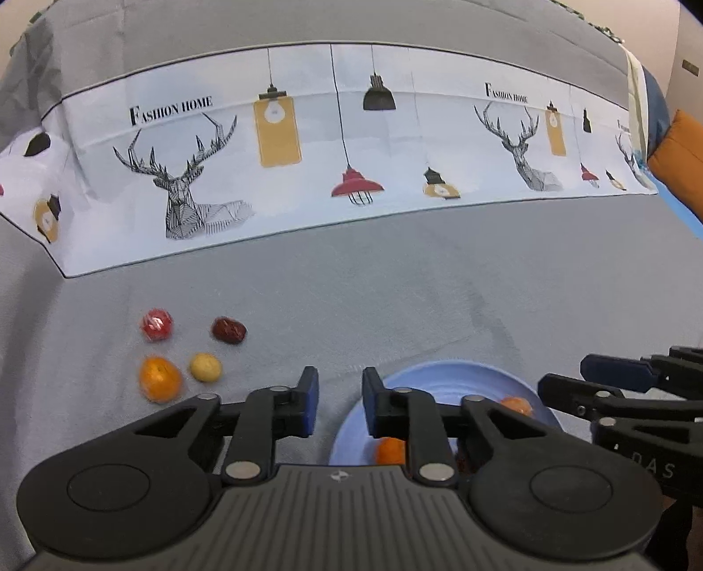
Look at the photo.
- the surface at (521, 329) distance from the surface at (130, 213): 52 cm
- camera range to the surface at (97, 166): 36 cm
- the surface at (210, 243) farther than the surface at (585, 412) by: 25 cm
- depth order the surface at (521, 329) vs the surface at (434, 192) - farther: the surface at (434, 192)
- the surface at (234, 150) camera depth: 43 cm
